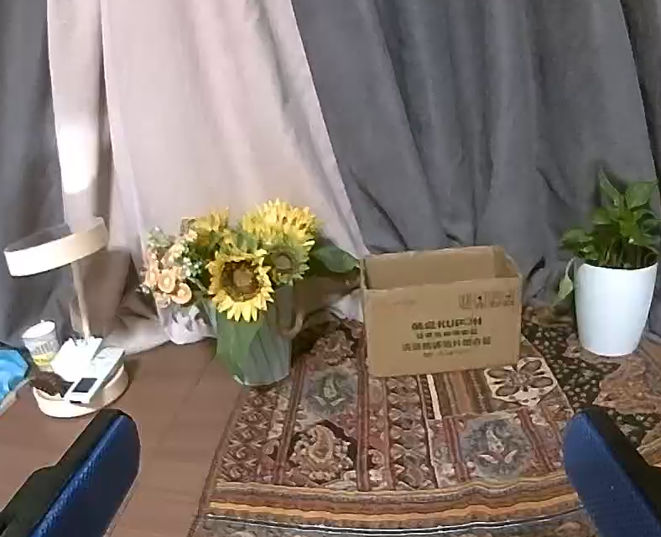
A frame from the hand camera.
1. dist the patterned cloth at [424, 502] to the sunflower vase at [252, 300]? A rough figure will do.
0.33 metres.
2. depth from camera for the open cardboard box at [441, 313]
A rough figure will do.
0.73 metres.
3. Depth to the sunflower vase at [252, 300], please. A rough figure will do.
0.67 metres.
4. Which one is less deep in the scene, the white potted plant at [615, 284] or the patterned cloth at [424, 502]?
The patterned cloth.
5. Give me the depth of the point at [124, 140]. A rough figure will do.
0.82 metres.
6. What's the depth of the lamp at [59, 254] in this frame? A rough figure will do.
0.68 metres.
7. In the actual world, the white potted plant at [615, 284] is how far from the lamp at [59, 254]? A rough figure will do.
0.81 metres.
